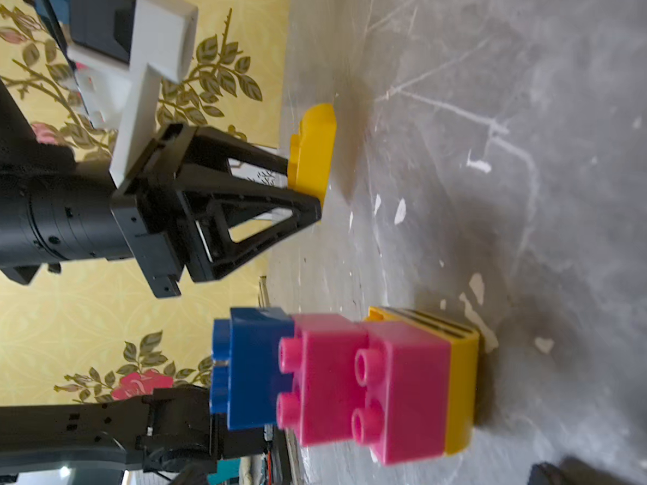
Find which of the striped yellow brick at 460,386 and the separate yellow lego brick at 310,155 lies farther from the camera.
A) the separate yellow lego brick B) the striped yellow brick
A)
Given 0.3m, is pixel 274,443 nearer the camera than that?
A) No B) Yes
A)
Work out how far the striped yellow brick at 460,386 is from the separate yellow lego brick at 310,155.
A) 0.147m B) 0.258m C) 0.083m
A)
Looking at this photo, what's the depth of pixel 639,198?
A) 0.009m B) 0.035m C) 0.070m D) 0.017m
C)
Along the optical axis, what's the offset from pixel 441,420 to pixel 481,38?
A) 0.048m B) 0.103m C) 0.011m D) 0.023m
D)
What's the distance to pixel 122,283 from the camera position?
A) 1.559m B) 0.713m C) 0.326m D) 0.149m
B)
